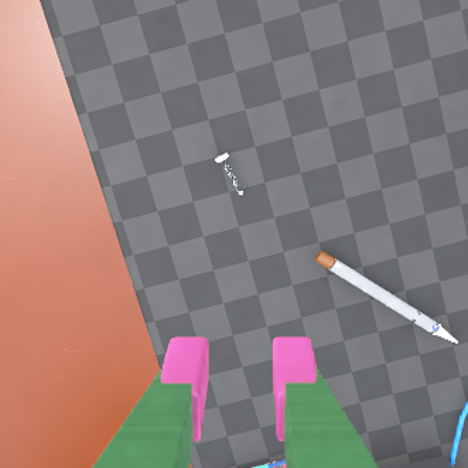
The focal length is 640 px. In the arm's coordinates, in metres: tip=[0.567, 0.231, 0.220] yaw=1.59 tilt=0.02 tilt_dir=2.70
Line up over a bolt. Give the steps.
Bolt: pixel (229, 171)
Where the gripper would land: (243, 169)
Gap right in the image ~ -0.010 m
Gap up in the image ~ -0.001 m
Image right, in the arm's axes = (cos(yaw), sin(yaw)) = (cos(1.59), sin(1.59)) = (-0.019, 1.000)
Image up, in the arm's axes = (-sin(yaw), cos(yaw)) = (-1.000, -0.019)
Move = gap right * image right + gap up * image up = -0.010 * (-0.019, 1.000) + (-0.001) * (-1.000, -0.019) = (0.001, -0.010) m
New position = tip + move = (0.567, 0.231) + (0.001, -0.010) = (0.568, 0.221) m
Distance to move = sqrt(0.001**2 + (-0.010)**2) = 0.010 m
Lined up already (within 0.02 m)? 0.010 < 0.02, so yes
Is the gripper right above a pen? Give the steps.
Pen: pixel (382, 294)
Where the gripper would land: (243, 169)
Gap right in the image ~ 0.100 m
Gap up in the image ~ -0.090 m
Image right, in the arm's axes = (cos(yaw), sin(yaw)) = (cos(1.59), sin(1.59)) = (-0.019, 1.000)
Image up, in the arm's axes = (-sin(yaw), cos(yaw)) = (-1.000, -0.019)
Move = gap right * image right + gap up * image up = 0.100 * (-0.019, 1.000) + (-0.090) * (-1.000, -0.019) = (0.088, 0.102) m
New position = tip + move = (0.567, 0.231) + (0.088, 0.102) = (0.655, 0.333) m
Distance to move = sqrt(0.088**2 + 0.102**2) = 0.135 m
Lined up (within 0.02 m)? 0.135 >= 0.02, so no
